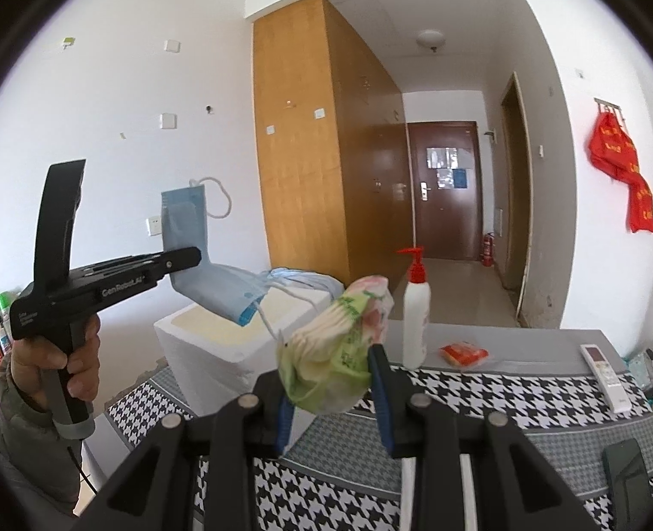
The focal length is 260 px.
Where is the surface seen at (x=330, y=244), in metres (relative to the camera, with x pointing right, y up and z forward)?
(0.024, 0.125, 1.585)

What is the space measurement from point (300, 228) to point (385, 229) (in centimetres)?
93.9

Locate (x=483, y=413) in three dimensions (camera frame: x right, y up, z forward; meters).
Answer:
(0.218, -0.201, 0.274)

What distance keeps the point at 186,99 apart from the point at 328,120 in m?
0.823

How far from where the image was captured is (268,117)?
1.514 m

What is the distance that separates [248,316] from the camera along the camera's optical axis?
7.36 inches

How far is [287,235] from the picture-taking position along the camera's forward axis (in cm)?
170.8

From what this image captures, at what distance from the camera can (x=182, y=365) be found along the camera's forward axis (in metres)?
0.270

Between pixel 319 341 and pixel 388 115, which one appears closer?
pixel 319 341

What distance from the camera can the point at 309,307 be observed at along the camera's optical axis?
309 millimetres

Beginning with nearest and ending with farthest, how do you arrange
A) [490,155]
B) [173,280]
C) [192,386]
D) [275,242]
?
[173,280] < [192,386] < [275,242] < [490,155]

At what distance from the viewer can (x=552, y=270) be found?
114.1 cm

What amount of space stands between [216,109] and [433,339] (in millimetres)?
1597

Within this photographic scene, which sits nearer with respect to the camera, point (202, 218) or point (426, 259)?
point (202, 218)

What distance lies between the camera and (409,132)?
3360mm

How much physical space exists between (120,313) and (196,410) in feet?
3.004

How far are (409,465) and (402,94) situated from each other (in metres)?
4.223

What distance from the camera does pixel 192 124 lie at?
1148 mm

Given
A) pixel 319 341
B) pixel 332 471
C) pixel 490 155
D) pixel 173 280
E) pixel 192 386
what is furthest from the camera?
pixel 490 155

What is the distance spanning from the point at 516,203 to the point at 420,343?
2.546 meters

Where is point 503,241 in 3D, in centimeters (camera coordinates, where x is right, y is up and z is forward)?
(203.6, 31.4, 253.7)

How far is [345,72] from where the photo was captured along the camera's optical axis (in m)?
1.425

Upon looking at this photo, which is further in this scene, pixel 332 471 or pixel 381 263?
pixel 381 263
